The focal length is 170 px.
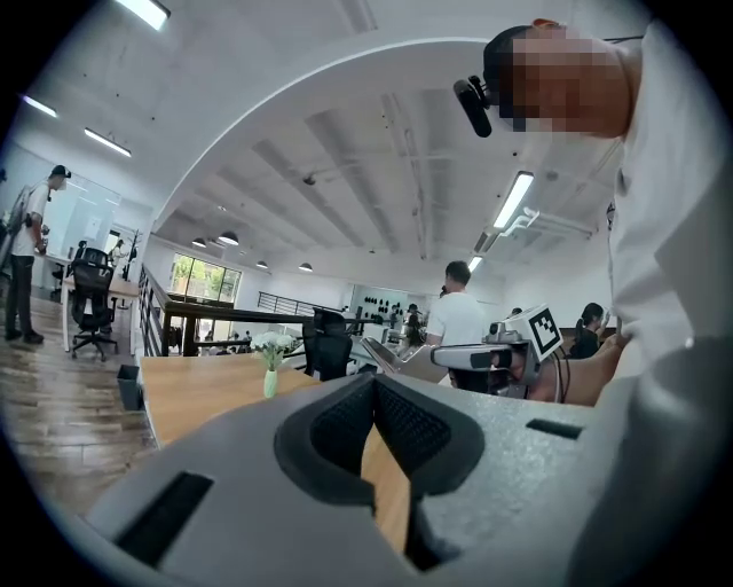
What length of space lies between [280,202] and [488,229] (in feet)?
16.17

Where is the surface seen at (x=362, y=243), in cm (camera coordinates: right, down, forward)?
(-20.6, -170.0, 604.8)

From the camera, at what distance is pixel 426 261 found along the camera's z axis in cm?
576.6

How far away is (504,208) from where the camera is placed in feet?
6.06

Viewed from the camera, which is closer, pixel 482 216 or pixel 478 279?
pixel 482 216

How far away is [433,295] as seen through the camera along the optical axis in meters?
5.66

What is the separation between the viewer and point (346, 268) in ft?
20.63

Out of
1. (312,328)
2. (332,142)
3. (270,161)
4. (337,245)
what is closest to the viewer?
(312,328)

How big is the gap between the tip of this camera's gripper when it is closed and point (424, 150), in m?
2.88

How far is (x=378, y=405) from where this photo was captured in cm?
9.8

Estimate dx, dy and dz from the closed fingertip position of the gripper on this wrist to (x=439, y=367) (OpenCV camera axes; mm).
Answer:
(91, 54, 111)

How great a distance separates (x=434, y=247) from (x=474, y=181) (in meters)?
2.79

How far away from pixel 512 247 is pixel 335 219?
15.629 feet

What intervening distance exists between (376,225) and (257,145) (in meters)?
3.23

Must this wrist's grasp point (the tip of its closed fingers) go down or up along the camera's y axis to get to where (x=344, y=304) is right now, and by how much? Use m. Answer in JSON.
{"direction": "down", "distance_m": 0.426}

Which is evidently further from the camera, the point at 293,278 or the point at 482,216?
the point at 293,278

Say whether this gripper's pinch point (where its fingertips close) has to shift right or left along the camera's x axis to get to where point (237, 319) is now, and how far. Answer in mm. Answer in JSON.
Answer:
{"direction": "left", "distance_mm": 928}

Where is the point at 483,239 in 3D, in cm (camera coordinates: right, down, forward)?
(206.4, -93.2, 269.3)

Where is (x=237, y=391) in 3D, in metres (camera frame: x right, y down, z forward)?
(-0.550, 0.424, 0.567)

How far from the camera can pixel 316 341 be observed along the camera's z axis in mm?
1300

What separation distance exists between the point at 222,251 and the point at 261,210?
2753mm

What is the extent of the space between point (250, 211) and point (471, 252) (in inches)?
267.23

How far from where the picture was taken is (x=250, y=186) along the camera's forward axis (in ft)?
11.31

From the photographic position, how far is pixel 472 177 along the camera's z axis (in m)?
2.16

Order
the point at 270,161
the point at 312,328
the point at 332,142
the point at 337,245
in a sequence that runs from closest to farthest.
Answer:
the point at 312,328 < the point at 332,142 < the point at 270,161 < the point at 337,245

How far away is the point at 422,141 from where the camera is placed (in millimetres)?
1842

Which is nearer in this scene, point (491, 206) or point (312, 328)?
point (312, 328)
